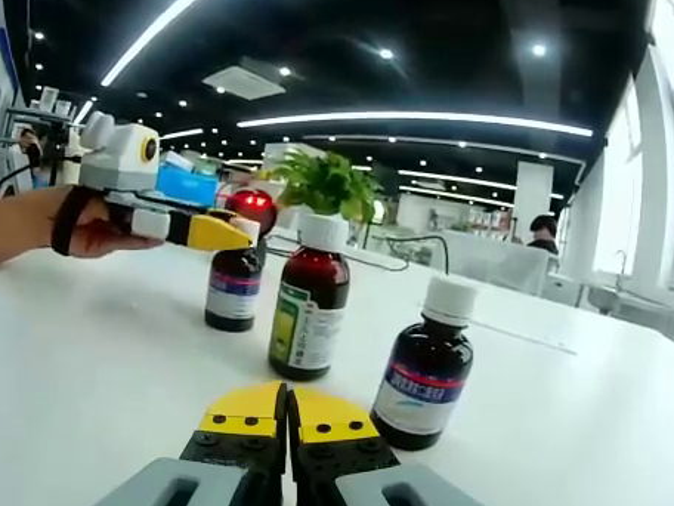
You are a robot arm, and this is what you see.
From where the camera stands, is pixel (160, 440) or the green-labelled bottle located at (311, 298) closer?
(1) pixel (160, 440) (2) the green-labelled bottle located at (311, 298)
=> (1) pixel (160, 440)
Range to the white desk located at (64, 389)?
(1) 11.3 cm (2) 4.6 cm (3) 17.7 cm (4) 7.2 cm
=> (1) 11.3 cm
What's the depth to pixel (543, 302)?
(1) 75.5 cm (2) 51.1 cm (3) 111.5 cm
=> (1) 75.5 cm
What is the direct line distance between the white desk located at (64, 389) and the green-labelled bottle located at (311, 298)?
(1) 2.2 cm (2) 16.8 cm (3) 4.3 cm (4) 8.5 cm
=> (2) 16.8 cm
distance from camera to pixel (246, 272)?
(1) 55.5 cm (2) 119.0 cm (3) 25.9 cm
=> (3) 25.9 cm
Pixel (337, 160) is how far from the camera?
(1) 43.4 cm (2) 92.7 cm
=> (2) 92.7 cm
